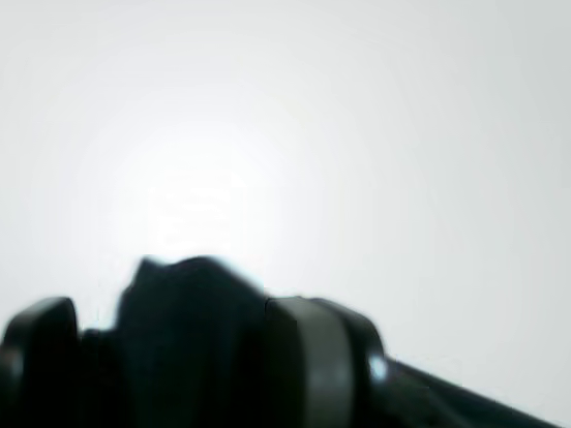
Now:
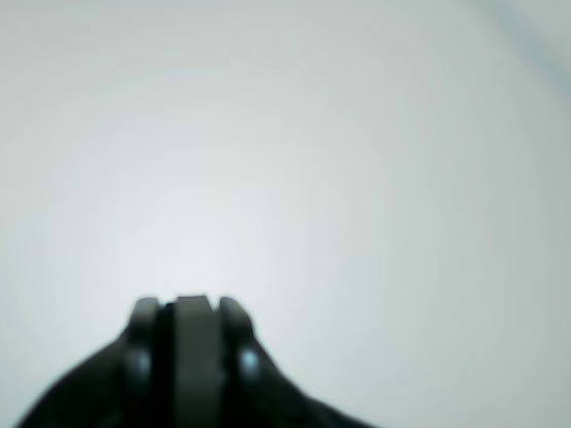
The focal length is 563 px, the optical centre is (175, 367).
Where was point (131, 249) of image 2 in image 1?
[158, 107]
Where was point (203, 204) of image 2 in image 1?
[251, 56]
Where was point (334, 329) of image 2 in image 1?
[405, 227]
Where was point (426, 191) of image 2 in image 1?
[528, 64]
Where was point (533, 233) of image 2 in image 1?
out of view
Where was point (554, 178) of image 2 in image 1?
out of view
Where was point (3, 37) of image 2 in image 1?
out of view
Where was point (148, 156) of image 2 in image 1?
out of view
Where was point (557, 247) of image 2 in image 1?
out of view
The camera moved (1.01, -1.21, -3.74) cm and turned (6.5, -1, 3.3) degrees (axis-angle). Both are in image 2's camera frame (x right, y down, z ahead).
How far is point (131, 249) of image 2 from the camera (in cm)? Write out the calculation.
Match in image 1: (158, 107)
Lens distortion: small
Corrected for the turn = (158, 107) rotated by (-6.5, 1, -3.3) degrees = (156, 182)
Disparity in y = 182 - 249 = -67 px
Pixels from centre = 182 - 367 = -185 px
Depth = (focal length * move down - pixels from centre * move ahead) / disparity = (563 * (-1.21) - (-185) * (-3.74)) / (-67) = (-681.23 - 691.9) / (-67) = -1373.13 / (-67) = 20.5 cm
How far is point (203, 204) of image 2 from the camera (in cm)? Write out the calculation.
Match in image 1: (251, 56)
Lens distortion: small
Corrected for the turn = (251, 56) rotated by (-6.5, 1, -3.3) degrees = (241, 130)
Disparity in y = 130 - 204 = -74 px
Pixels from centre = 130 - 367 = -237 px
Depth = (focal length * move down - pixels from centre * move ahead) / disparity = (563 * (-1.21) - (-237) * (-3.74)) / (-74) = (-681.23 - 886.38) / (-74) = -1567.61 / (-74) = 21.2 cm
